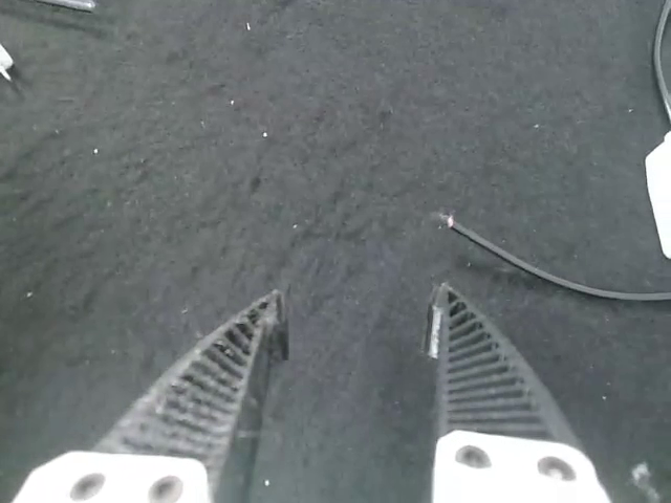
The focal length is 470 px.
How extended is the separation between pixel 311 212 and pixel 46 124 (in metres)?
0.124

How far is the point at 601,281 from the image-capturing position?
0.188 m

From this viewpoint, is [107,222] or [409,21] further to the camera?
[409,21]

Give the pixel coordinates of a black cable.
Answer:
[524, 267]

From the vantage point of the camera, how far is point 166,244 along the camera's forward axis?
189 mm

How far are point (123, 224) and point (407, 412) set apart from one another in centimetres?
13.2

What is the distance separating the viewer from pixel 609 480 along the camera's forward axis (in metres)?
0.162

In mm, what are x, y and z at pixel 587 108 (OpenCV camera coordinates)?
(117, -62, 218)

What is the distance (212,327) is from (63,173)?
9.4cm

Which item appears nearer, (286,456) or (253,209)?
(286,456)

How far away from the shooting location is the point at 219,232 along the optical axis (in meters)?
0.192

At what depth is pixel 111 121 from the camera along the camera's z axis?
21.0cm

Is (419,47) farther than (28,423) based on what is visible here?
Yes

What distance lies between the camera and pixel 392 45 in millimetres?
229

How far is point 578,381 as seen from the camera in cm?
17.4

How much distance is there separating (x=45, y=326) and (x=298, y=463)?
0.346 ft

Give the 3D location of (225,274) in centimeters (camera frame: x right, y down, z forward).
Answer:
(-4.0, 1.2, 18.6)

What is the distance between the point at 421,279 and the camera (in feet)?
0.612
